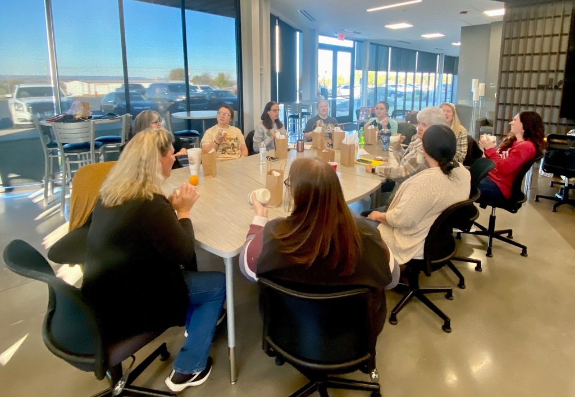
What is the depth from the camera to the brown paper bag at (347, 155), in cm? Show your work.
Edge pixels: (348, 144), (347, 167)
Actual size across the line of sight ≈ 17.8 cm
Size in the image = √((348 - 347)² + (167 - 144)²) = 23 px
Focal length ≈ 390 px
Distance = focal length · actual size / size in the image = 390 · 17.8 / 23 = 301.8 cm
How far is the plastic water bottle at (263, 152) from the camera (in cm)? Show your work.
Edge pixels: (263, 142), (263, 163)
Actual size across the line of sight ≈ 17.5 cm
Size in the image = 163 - 142 = 21 px
Distance = focal length · actual size / size in the image = 390 · 17.5 / 21 = 325.0 cm
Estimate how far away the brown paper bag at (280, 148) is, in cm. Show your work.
Edge pixels: (281, 138), (281, 159)
Actual size across the line of sight ≈ 17.4 cm
Size in the image = 159 - 138 = 21 px
Distance = focal length · actual size / size in the image = 390 · 17.4 / 21 = 323.1 cm
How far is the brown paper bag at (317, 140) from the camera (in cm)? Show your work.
Edge pixels: (316, 129), (316, 149)
Actual size across the line of sight ≈ 18.9 cm
Size in the image = 149 - 129 = 20 px
Distance = focal length · actual size / size in the image = 390 · 18.9 / 20 = 368.5 cm
